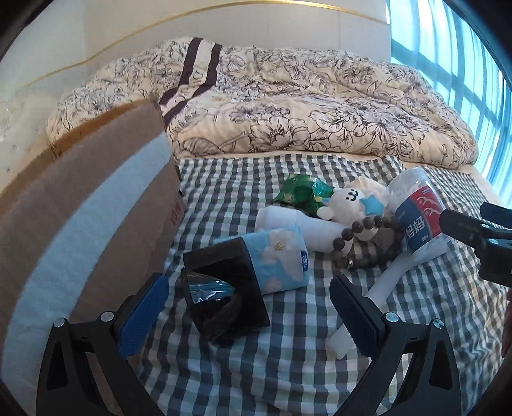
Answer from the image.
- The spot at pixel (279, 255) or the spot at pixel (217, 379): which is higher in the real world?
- the spot at pixel (279, 255)
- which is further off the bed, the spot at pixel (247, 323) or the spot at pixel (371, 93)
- the spot at pixel (371, 93)
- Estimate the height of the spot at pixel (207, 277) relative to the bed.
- 2 inches
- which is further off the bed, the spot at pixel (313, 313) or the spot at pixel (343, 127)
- the spot at pixel (343, 127)
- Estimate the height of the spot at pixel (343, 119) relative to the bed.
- 3 inches
